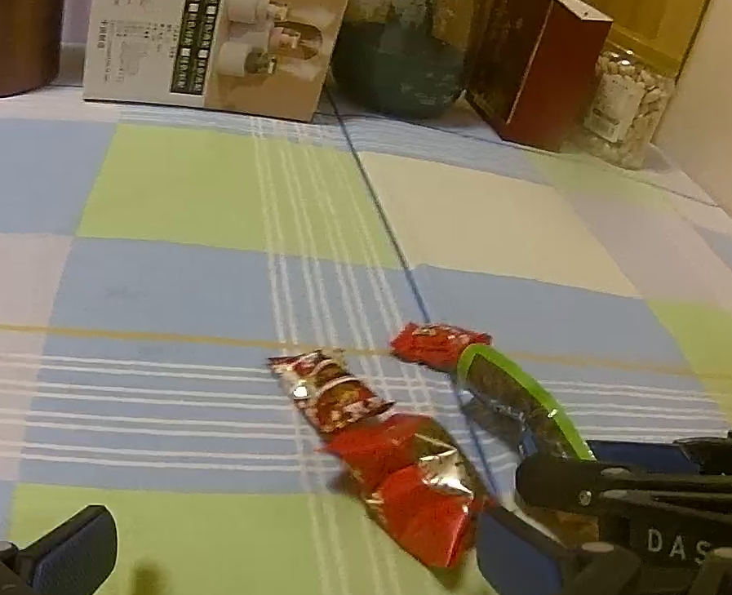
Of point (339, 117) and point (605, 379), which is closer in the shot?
point (605, 379)

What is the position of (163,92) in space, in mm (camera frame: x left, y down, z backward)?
(145, -155, -417)

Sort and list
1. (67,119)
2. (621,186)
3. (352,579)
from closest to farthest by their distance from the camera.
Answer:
(352,579), (67,119), (621,186)

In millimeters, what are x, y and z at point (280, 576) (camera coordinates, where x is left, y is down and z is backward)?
(25, 85, -172)

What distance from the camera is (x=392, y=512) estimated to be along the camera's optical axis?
18.8 centimetres

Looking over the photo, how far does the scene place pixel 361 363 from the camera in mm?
263

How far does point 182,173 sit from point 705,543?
0.33 m

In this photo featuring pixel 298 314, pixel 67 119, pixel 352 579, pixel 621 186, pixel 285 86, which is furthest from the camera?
pixel 621 186

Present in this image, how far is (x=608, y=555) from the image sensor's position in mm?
91

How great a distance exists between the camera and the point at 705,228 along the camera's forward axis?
0.55 metres

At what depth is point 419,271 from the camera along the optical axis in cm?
33.4

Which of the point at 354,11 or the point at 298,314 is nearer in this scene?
the point at 298,314

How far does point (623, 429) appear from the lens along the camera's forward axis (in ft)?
0.90

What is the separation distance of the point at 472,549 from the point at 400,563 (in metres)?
0.03

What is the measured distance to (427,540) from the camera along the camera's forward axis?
0.18m

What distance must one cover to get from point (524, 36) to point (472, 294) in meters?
0.31

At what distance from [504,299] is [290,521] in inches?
7.50

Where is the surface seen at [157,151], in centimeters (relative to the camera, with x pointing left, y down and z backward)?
(13.0, -9.5, -36.5)

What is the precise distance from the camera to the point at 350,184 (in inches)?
15.51

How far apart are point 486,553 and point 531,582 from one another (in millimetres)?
23

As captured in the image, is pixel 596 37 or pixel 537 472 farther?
pixel 596 37

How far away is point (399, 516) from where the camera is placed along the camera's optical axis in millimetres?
187

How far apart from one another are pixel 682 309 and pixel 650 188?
0.769 feet
